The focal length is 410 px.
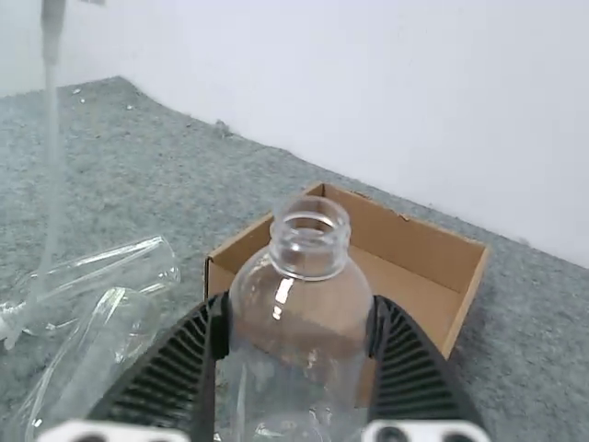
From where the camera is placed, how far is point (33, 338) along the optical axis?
26.1 cm

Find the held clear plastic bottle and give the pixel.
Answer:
[299, 304]

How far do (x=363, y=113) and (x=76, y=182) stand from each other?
32.6 cm

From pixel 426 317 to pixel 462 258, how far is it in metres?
0.059

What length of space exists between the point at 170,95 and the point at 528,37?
49.4 cm

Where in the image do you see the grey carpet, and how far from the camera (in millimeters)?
[120, 207], 401 millimeters

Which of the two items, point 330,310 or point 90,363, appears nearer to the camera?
point 330,310

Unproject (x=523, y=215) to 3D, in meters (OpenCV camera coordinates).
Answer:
(0.235, -0.007, 0.446)

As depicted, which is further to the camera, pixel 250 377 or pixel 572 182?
pixel 572 182

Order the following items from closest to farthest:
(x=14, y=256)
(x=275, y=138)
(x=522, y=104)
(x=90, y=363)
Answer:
(x=90, y=363) < (x=14, y=256) < (x=522, y=104) < (x=275, y=138)

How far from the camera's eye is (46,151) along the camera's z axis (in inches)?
18.97

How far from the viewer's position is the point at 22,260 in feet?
1.054

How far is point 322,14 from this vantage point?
18.89 inches

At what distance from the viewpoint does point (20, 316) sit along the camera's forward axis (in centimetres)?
27.5

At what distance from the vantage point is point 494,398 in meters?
0.273

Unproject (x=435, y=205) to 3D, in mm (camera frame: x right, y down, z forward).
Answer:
(157, -19, 492)

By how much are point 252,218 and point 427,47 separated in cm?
25.5

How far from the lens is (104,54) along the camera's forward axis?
69.8cm

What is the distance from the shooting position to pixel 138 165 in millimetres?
482
